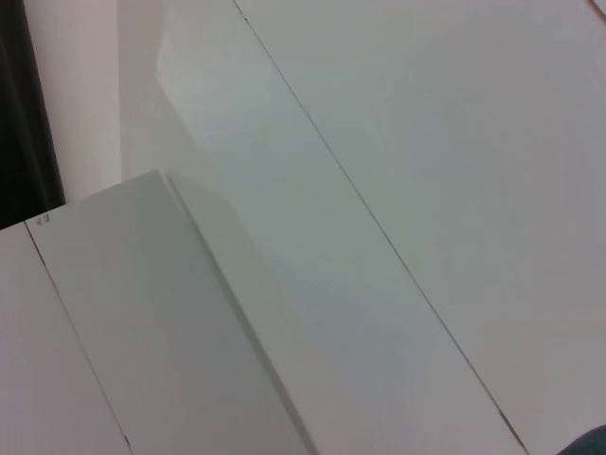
From the camera's viewpoint, the closer of pixel (297, 197) and pixel (554, 148) is pixel (554, 148).
The distance from pixel (554, 148) to pixel (26, 191) is 421 cm.
Comparing how far pixel (26, 191) and pixel (472, 323) are from the camera, the nearer is pixel (472, 323).
Taking pixel (255, 261) as the reference, pixel (44, 184) is farther away by 244 cm.
The picture puts pixel (454, 337) at a depth of 67 cm.
In the real scene, pixel (44, 184) and pixel (472, 323) are separated by 359 cm, point to point.
distance from pixel (255, 261) to pixel (454, 337) is roughly 63 cm
